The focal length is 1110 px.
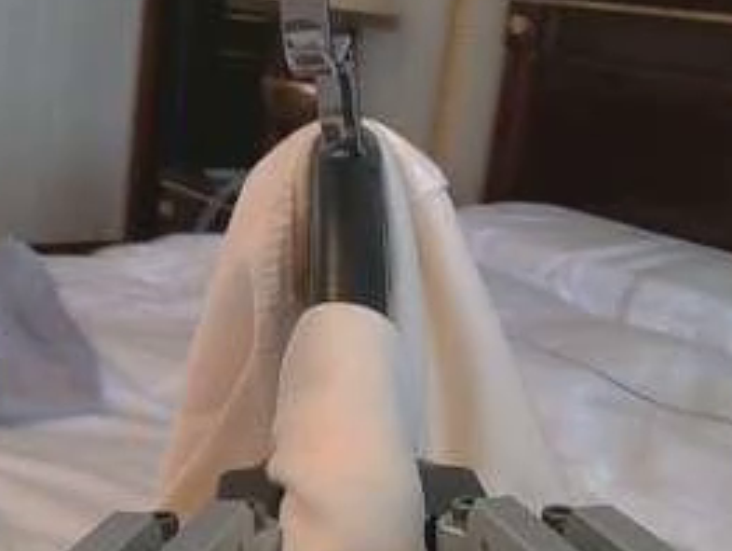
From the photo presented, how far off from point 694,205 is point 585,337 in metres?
0.84

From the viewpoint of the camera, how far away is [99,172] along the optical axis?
12.307 ft

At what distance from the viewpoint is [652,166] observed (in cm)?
222.9

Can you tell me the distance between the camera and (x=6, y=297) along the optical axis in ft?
3.97

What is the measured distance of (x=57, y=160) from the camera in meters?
3.64

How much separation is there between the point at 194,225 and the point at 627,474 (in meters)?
1.63

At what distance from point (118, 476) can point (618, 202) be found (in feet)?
5.06

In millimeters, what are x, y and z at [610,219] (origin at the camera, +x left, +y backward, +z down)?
(-495, -2297, -115)

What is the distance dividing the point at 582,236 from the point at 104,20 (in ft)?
7.03

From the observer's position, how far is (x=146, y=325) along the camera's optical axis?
146.5 cm

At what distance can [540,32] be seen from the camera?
7.879 feet

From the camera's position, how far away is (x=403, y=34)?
2.78m

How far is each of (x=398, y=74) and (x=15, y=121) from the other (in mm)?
1409

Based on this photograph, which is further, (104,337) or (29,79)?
(29,79)

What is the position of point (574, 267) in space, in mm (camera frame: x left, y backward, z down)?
(-357, -1947, -16)

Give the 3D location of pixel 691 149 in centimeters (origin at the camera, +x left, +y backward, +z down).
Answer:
(-62.1, -216.4, -24.3)

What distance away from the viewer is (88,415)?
1.11 m

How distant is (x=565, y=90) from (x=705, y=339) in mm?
804

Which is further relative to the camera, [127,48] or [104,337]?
[127,48]

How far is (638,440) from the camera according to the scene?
1148mm
